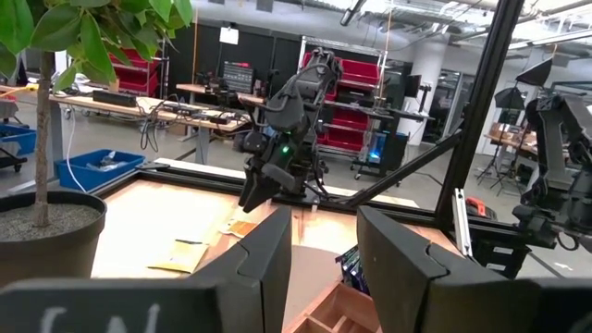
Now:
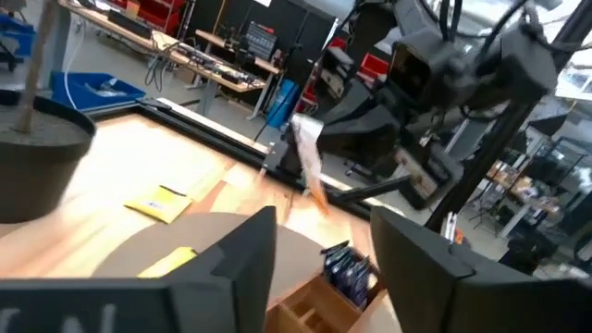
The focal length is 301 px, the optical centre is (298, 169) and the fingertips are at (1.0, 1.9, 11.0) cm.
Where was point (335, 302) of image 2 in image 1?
[362, 303]
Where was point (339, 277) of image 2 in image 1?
[359, 279]
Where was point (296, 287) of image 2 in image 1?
[320, 298]
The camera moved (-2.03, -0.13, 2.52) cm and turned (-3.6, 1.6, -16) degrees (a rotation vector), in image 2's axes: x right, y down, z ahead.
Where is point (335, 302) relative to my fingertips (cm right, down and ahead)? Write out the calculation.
In image 1: (362, 303)
Lens distortion: small
With the camera's turn undone = (362, 303) rotated by (3.6, -1.6, 16) degrees = (316, 291)
Shift in x = 316 - 335 = -19 px
Pixels from centre = 316 - 298 = 18 px
Depth = (focal length * move right - pixels from centre * move ahead) / shift = (301 * (-2.03) - 18 * 2.52) / (-19) = (-611.03 - 45.36) / (-19) = -656.39 / (-19) = 34.5 cm
Right of the camera: about 4.3 cm
Down from the camera: about 15.4 cm
Offset = (right, down, depth) - fingertips = (4.3, 15.4, 34.5) - (1.0, 1.9, 11.0) = (3.3, 13.5, 23.5) cm
If I closed now, would that point be between the fingertips? no
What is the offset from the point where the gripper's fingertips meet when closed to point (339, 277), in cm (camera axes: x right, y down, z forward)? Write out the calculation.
In image 1: (359, 279)
Lens distortion: small
With the camera's turn undone = (359, 279) rotated by (3.6, -1.6, 16) degrees = (320, 269)
Shift in x = 320 - 339 = -19 px
Pixels from centre = 320 - 298 = 22 px
Depth = (focal length * move right - pixels from centre * move ahead) / shift = (301 * (-2.03) - 22 * 2.52) / (-19) = (-611.03 - 55.44) / (-19) = -666.47 / (-19) = 35.1 cm
Right of the camera: about 4.9 cm
Down from the camera: about 12.8 cm
Offset = (right, down, depth) - fingertips = (4.9, 12.8, 35.1) - (1.0, 1.9, 11.0) = (3.9, 10.9, 24.1) cm
If I closed now, would that point be between the fingertips? no
